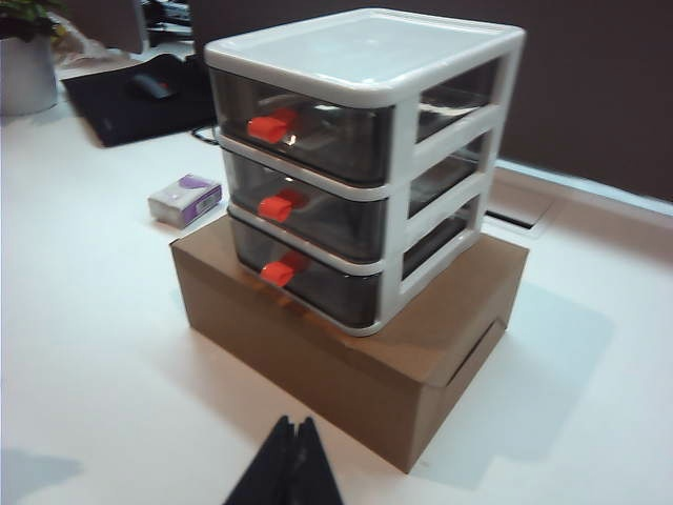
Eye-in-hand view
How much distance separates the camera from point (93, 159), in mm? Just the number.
716
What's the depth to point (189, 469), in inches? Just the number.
12.8
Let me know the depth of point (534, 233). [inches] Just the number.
22.2
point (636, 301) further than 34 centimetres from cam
yes
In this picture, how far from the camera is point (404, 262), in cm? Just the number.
33.0
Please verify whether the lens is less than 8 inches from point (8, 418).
no
